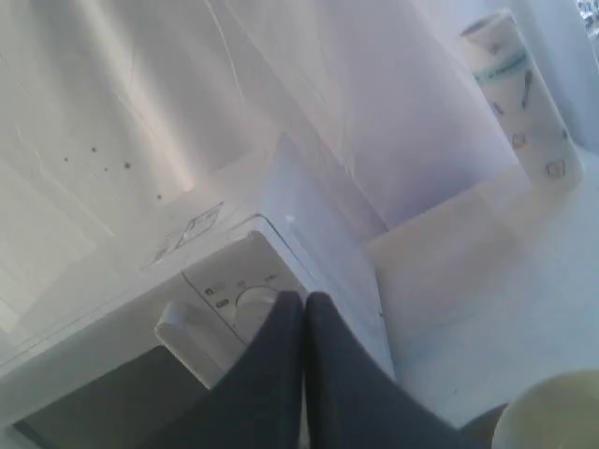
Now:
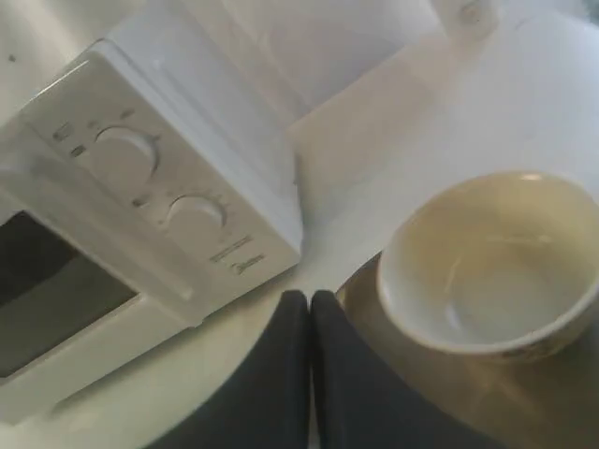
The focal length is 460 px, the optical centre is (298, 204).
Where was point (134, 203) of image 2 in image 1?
hidden
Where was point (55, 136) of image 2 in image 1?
[207, 290]
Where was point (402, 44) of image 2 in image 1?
[480, 175]
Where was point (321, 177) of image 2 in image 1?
[406, 307]
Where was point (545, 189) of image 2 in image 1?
out of view
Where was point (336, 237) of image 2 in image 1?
[430, 383]
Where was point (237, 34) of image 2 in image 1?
[326, 157]
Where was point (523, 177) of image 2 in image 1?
out of view
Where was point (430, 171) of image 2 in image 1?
[526, 331]
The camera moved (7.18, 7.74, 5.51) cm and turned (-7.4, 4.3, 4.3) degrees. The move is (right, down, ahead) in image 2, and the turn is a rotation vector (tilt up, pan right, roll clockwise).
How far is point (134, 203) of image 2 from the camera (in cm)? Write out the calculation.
In image 1: hidden, so can't triangulate
Depth by eye ≈ 36.3 cm
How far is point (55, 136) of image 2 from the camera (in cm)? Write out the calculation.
In image 1: (207, 290)
Lens distortion: small
With the camera's turn undone = (207, 290) rotated by (7.4, -4.3, -4.3) degrees = (177, 238)
Disparity in x = 177 − 55 = 122 px
Pixels from centre = 177 − 298 = -121 px
Depth = (focal length × move right − pixels from centre × move ahead) ÷ disparity = (460 × 7.18 − (-121) × 5.51) ÷ 122 = (3302.8 − (-666.71)) ÷ 122 = 3969.51 ÷ 122 = 32.5 cm
